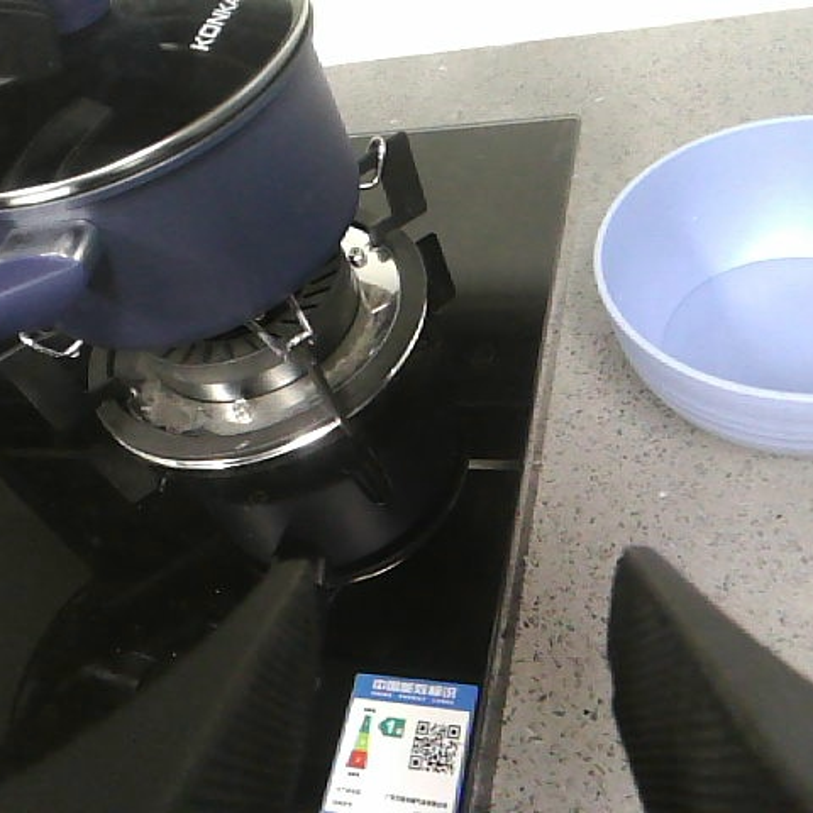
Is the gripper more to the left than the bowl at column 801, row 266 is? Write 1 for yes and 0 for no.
1
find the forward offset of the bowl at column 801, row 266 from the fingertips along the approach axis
Estimated 26.4 cm.
